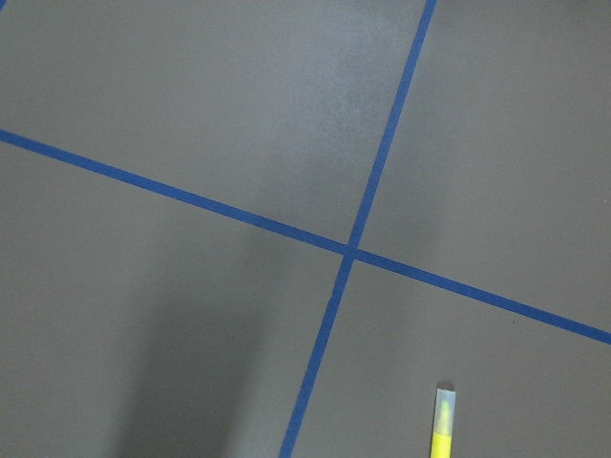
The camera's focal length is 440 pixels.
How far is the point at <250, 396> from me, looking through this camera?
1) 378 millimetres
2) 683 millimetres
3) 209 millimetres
1) 378 millimetres
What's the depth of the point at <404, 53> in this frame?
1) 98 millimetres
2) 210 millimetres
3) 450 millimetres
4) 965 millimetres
3) 450 millimetres
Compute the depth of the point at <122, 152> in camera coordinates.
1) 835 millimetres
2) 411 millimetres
2) 411 millimetres
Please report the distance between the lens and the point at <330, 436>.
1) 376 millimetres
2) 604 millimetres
1) 376 millimetres
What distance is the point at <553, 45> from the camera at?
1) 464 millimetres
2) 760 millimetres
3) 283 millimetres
1) 464 millimetres
